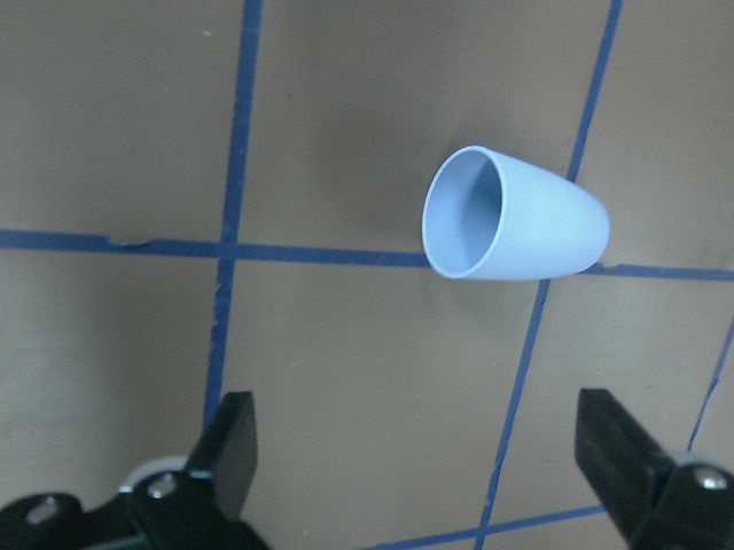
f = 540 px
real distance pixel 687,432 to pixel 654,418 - 2 inches
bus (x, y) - no bus in this image
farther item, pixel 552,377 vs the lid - lid not found
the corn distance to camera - no corn in this image
